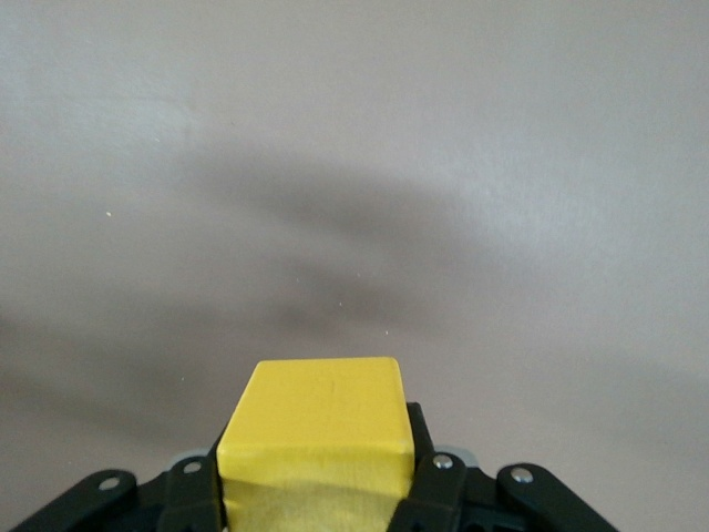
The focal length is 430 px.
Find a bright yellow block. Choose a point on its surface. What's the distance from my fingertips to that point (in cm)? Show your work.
Where the fingertips would meet: pixel (329, 423), depth ≈ 16.4 cm
Bright yellow block: pixel (316, 449), depth ≈ 11.4 cm
Ahead = object depth - fingertip depth = 11.4 - 16.4 = -5.0 cm
Right of the fingertips ≈ 0.0 cm
Down from the fingertips ≈ -1.1 cm
Total distance = √(ahead² + right² + down²) = √((-5.0)² + 0.0² + (-1.1)²) = 5.1 cm
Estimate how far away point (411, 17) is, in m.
0.306
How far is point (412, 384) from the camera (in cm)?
34.6
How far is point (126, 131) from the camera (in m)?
0.355
